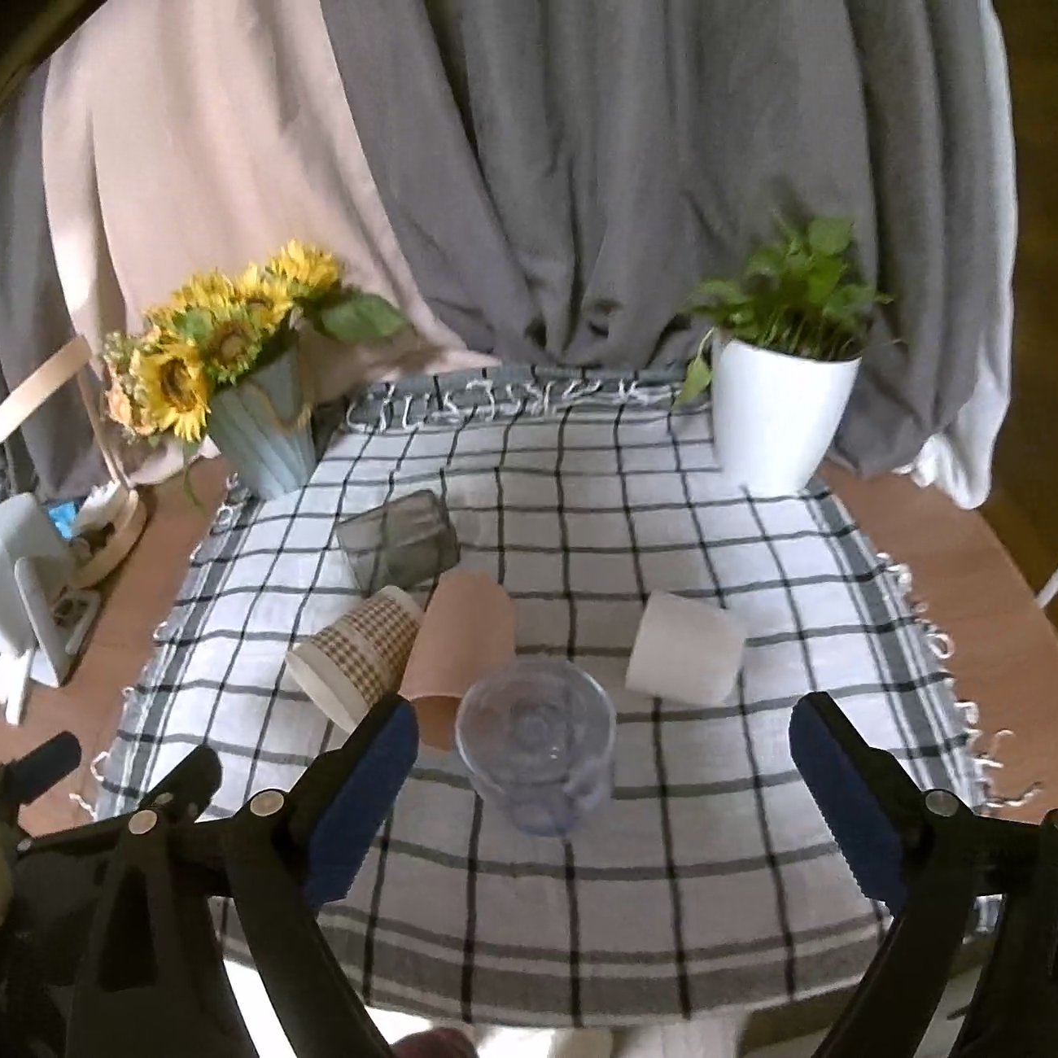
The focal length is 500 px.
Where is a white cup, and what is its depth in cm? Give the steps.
Location: (688, 648)
Edges: (635, 637), (740, 666)
Size in pixels = √((740 − 635)² + (666 − 637)²) = 109 px
Physical size ≈ 6.6 cm
Depth = focal length × physical size ÷ size in pixels = 500 × 6.6 ÷ 109 = 30.3 cm
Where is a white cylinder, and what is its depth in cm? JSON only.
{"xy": [779, 409], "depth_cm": 40.4}
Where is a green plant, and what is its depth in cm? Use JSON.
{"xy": [801, 281], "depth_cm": 32.1}
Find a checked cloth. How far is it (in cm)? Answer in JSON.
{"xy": [706, 890], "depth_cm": 23.7}
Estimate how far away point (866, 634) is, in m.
0.357
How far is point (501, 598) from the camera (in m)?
0.338
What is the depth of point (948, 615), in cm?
37.3
